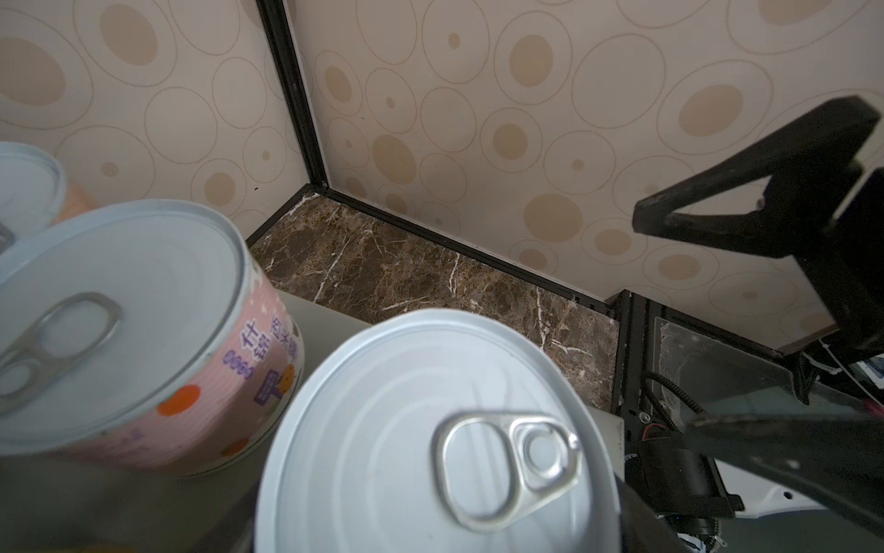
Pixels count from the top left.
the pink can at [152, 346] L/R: left
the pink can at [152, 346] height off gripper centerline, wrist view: up 36mm
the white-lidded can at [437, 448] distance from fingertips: 31mm
